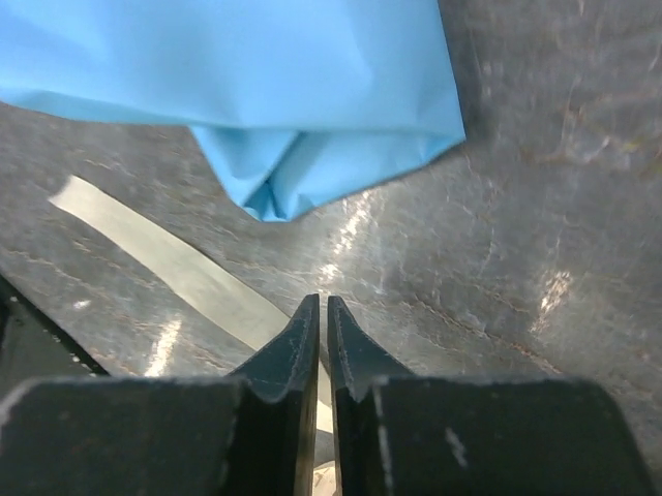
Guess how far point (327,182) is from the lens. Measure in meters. 0.176
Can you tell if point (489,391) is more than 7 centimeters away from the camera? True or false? False
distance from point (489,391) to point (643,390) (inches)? 6.2
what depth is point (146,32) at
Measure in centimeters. 11.7
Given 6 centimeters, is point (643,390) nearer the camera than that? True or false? False
